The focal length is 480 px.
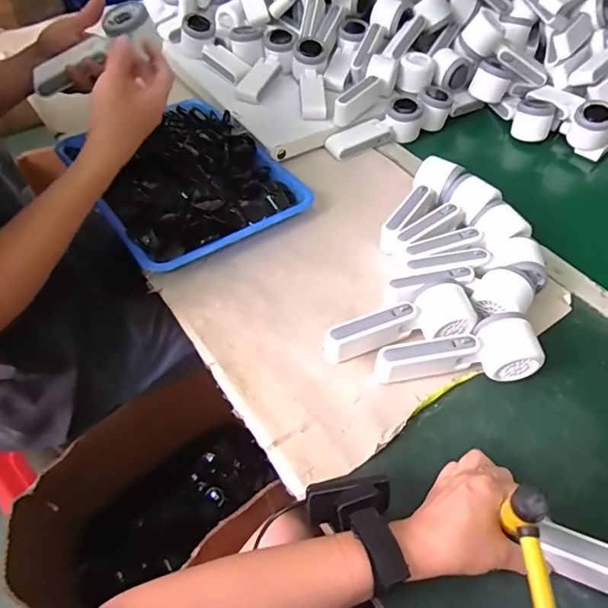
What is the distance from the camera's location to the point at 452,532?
35.7 centimetres

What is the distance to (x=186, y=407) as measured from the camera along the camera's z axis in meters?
0.925

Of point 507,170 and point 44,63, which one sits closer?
point 44,63

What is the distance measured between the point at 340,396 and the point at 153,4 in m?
0.946

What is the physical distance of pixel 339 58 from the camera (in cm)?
85.3

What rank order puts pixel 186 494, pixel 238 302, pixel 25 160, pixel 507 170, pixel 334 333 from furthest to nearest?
pixel 25 160, pixel 186 494, pixel 507 170, pixel 238 302, pixel 334 333

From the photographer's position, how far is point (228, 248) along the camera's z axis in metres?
0.604

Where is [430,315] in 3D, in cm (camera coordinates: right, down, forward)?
(13.6, 1.3, 51.6)

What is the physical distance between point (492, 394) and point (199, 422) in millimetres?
647

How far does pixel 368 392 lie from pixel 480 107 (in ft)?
2.093

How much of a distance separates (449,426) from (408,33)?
0.691 meters

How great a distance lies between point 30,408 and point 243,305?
0.316m

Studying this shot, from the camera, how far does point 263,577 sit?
0.335 m

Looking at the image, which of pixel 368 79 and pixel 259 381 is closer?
pixel 259 381

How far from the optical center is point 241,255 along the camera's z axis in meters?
0.603

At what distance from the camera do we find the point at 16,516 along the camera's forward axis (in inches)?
26.69

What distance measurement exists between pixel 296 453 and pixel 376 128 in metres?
0.541

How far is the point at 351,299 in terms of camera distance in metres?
0.569

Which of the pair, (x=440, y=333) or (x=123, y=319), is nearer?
(x=440, y=333)

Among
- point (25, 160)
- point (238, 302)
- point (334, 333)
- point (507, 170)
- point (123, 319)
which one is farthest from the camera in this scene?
point (25, 160)

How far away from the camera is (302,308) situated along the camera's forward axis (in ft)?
1.831

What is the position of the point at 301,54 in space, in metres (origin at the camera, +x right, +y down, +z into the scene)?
(-0.004, -0.418, 0.802)

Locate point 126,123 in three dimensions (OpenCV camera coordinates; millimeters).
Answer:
(-174, -177, 470)
